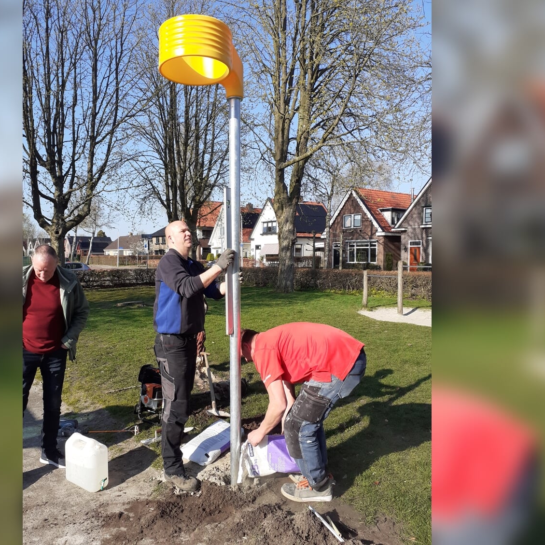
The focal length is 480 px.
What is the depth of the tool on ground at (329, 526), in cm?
326.0
